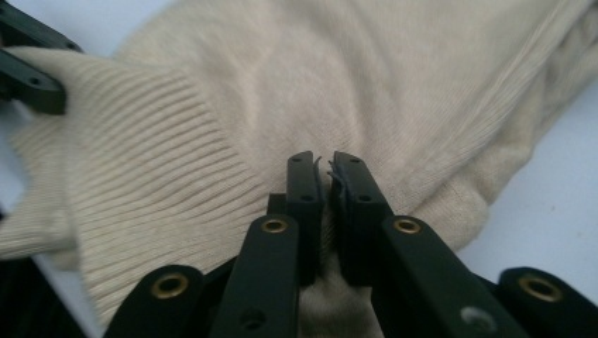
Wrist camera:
Q1. Distance of the cloth @ column 367, row 90 relative to pixel column 529, row 299?
A1. Roughly 118mm.

Q2. What is the true 3D distance from pixel column 92, row 268 to pixel column 330, row 230?
A2. Roughly 73mm.

Q3. Along the viewing direction, how far away is the cloth @ column 367, row 90?
A3. Roughly 155mm.

Q4. Is pixel column 330, row 230 farther from the camera than pixel column 529, row 299?
A4. Yes.

Q5. Work out how far pixel column 429, row 117 is from the camera's viewpoint.
A5. Roughly 148mm.

